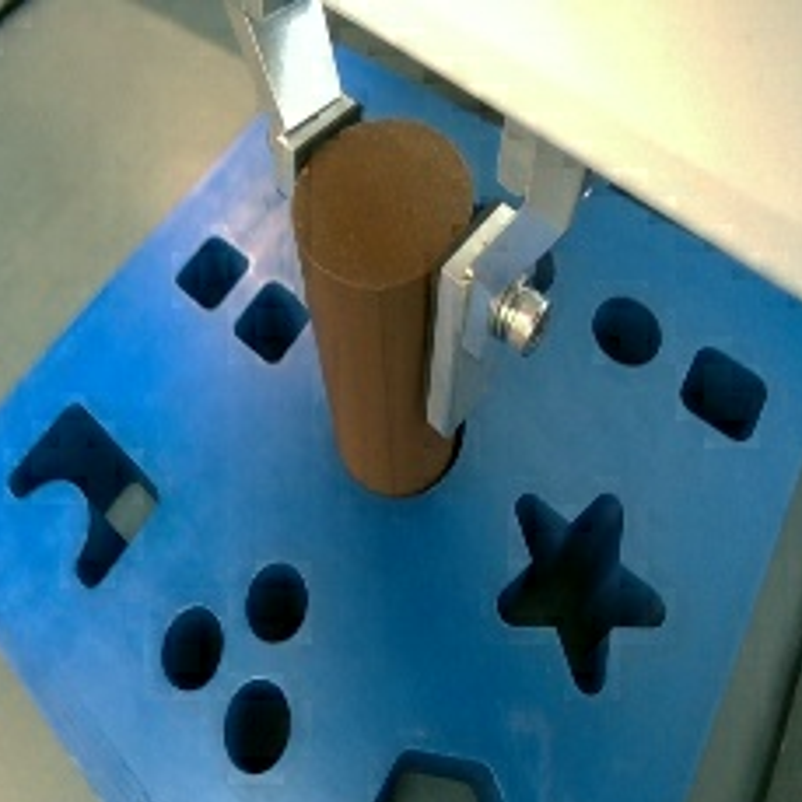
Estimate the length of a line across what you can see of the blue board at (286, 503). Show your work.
True size ≈ 24.4 cm
Edges: (4, 405), (735, 661)
Size in pixels = √((735 − 4)² + (661 − 405)²) = 775 px
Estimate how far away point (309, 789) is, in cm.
14.4
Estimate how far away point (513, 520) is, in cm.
16.7
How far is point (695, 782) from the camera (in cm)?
17.6
